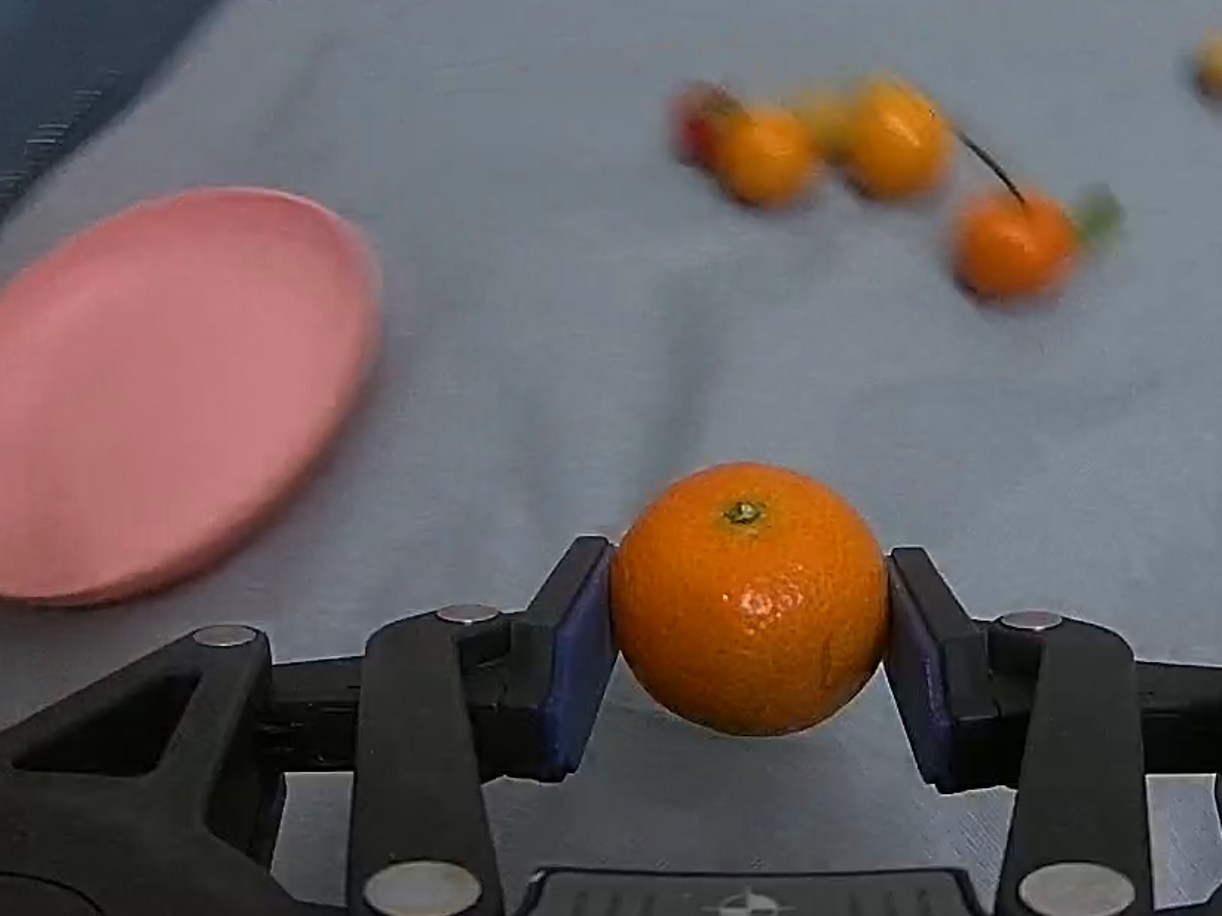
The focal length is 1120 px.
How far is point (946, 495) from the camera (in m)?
0.30
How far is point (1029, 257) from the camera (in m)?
0.35
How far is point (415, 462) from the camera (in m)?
0.34
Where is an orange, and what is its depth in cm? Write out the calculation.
Location: (750, 584)
Edge pixels: (749, 462), (749, 734)
Apparent span = 734 − 462 = 272 px
True span ≈ 3.3 cm
Depth = focal length × true span ÷ apparent span = 1120 × 3.3 ÷ 272 = 13.6 cm
